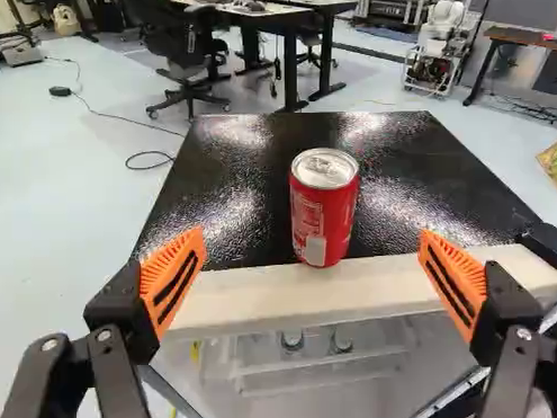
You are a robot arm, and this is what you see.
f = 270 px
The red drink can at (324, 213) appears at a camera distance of 216 mm.
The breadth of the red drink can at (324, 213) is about 54 mm.
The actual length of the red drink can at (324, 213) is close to 113 mm.
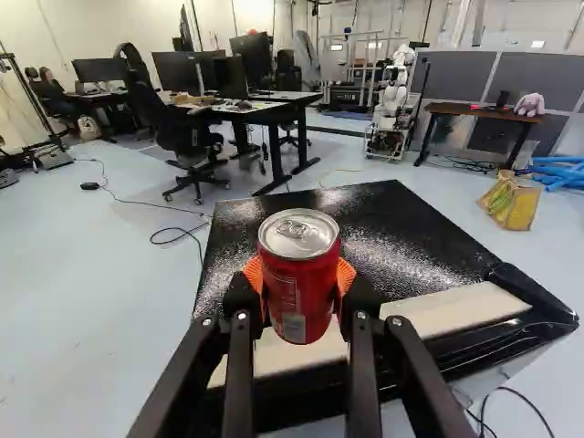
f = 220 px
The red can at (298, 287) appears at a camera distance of 145 mm.
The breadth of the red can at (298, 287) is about 50 mm.
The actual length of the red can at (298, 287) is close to 110 mm.
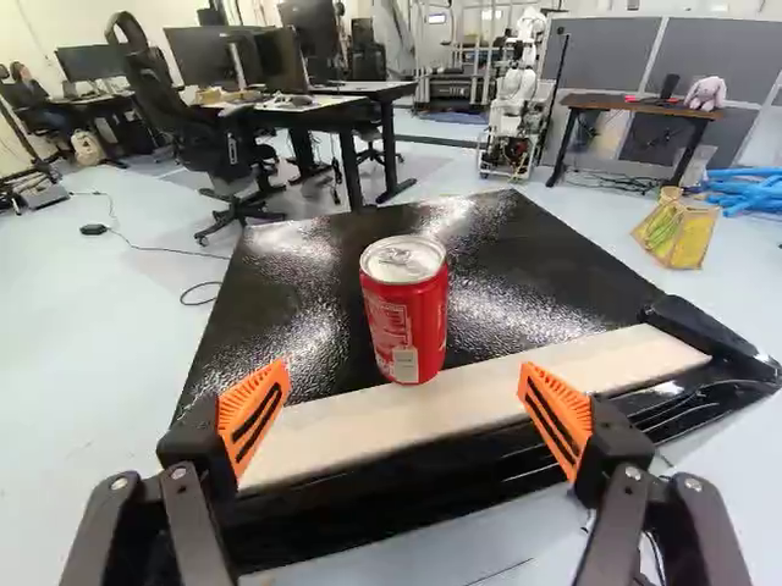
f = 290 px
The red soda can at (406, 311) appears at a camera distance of 177 mm.
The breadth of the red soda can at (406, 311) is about 53 mm.
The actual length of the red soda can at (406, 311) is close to 111 mm.
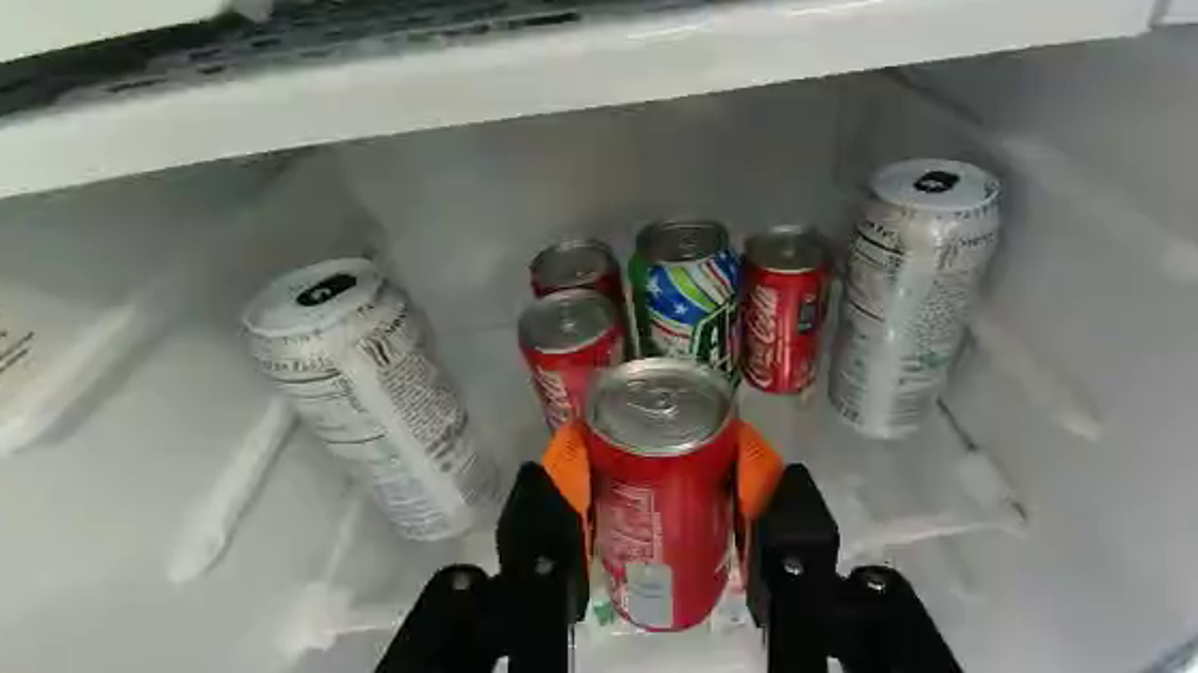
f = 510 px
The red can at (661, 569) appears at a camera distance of 193 mm.
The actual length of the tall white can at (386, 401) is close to 155 mm.
